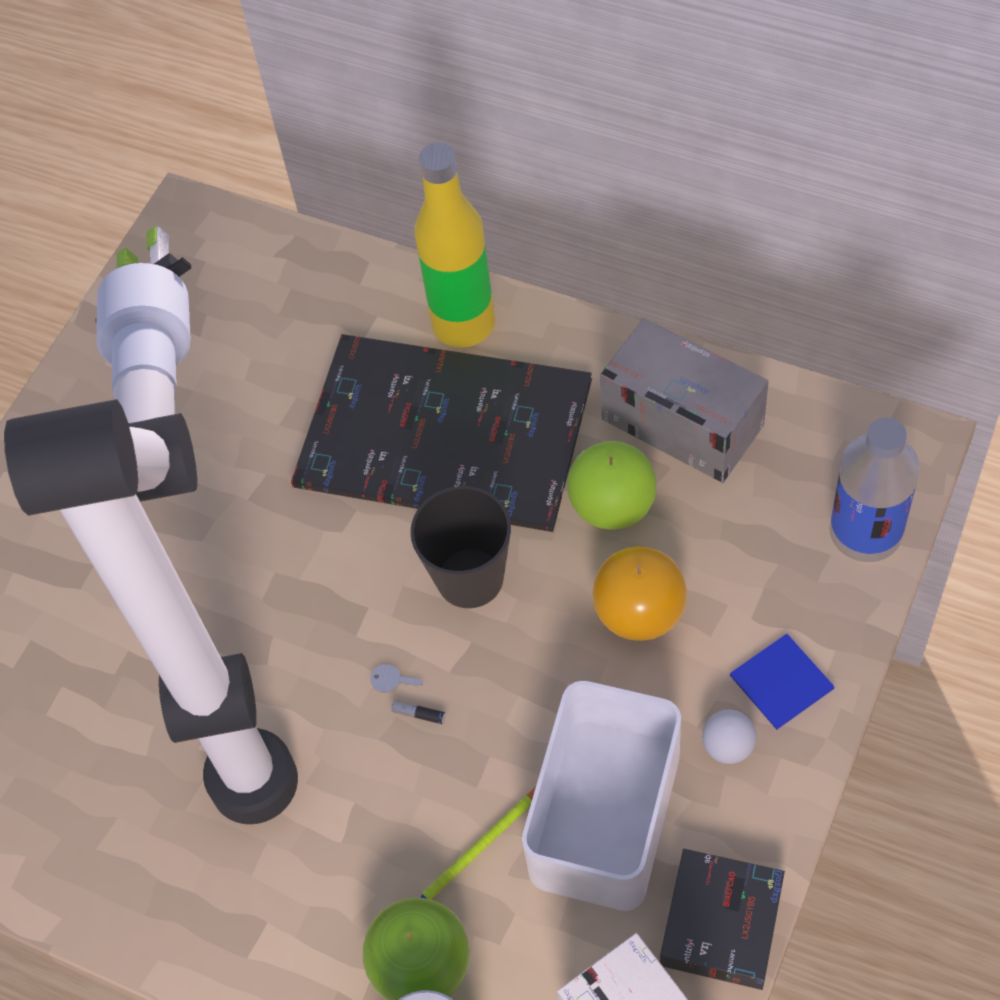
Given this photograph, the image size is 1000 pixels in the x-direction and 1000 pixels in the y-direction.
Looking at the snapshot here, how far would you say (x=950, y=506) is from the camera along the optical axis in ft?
6.703

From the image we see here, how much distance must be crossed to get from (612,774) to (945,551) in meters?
0.875

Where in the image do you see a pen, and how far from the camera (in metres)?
(479,846), 1.372 metres

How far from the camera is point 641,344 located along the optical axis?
152.2 centimetres

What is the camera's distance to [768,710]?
1.414m

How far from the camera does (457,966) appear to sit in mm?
1280

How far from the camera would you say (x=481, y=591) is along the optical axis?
1.454 meters

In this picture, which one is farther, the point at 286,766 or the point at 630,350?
the point at 630,350

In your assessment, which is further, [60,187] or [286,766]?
[60,187]

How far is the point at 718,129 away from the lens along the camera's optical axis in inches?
65.64

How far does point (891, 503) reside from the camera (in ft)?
4.581

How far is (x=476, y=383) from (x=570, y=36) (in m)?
0.347

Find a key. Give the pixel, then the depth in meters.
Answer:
[390,679], 1.456 meters

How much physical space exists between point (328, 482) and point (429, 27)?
488 mm

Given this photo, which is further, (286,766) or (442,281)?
(442,281)

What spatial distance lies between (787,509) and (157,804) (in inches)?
23.13

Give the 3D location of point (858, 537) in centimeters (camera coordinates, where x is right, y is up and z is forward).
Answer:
(29.8, -3.1, 145.0)

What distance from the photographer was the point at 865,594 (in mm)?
1466

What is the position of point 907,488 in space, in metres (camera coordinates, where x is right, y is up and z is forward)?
(0.325, 0.009, 1.389)
